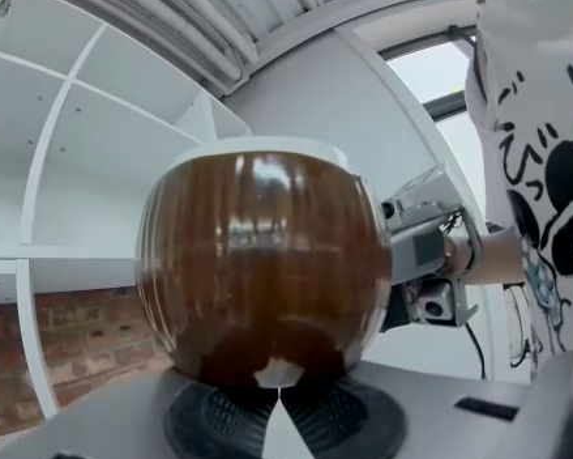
Input: Which of these is closer to the viewer: pixel (347,273) or pixel (244,67)?
Output: pixel (347,273)
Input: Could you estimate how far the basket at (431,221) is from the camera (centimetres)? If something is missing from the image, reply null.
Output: null
Input: Based on this photo, what's the distance between pixel (413,149) and pixel (340,365) (centimetres)?
Output: 113.7
Input: Find the distance between the cup at (264,264) and the camera. Report lengths in centimetres. If something is missing from the image, reply null.
Output: 6.0
